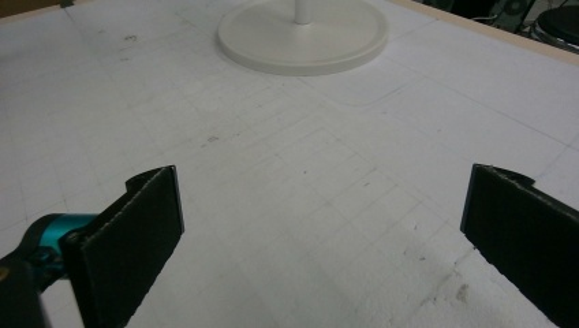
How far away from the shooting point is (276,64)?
0.303 m

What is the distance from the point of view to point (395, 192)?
0.202 meters

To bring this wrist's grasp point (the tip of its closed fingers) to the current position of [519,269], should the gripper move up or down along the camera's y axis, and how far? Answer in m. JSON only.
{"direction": "down", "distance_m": 0.018}

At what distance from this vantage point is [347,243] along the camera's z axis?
178 millimetres

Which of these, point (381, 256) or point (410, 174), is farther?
point (410, 174)

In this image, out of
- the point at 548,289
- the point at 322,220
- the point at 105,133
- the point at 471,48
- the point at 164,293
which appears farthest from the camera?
the point at 471,48

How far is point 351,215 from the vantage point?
0.191 metres

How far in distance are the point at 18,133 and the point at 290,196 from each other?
0.251m

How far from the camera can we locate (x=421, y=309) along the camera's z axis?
15.2 cm

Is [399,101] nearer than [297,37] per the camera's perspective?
Yes

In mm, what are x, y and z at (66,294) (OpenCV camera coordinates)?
(-124, 73, 164)

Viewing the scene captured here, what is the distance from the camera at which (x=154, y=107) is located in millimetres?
278

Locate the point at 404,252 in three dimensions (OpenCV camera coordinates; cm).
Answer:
(6.8, 5.2, 17.3)

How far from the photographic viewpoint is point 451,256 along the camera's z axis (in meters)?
0.170

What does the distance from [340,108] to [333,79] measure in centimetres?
4.7

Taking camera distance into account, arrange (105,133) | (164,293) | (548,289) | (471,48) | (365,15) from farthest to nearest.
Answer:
(365,15) > (471,48) > (105,133) > (164,293) > (548,289)

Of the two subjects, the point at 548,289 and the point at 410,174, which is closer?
the point at 548,289

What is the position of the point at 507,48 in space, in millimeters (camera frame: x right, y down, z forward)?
(243, -128, 327)

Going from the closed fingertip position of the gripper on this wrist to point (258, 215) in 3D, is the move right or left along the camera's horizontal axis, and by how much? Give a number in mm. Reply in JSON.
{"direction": "left", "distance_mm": 29}

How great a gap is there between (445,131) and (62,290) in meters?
0.283

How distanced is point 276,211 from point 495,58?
296 mm

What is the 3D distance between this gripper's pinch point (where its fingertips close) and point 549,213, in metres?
0.069

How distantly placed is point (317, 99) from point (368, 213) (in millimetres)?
129

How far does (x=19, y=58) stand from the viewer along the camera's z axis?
354 millimetres

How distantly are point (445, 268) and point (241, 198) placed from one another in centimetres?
13.1

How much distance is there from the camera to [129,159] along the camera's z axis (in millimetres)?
233

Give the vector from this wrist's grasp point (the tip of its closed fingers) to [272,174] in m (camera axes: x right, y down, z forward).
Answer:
(-0.021, 0.001, 0.105)
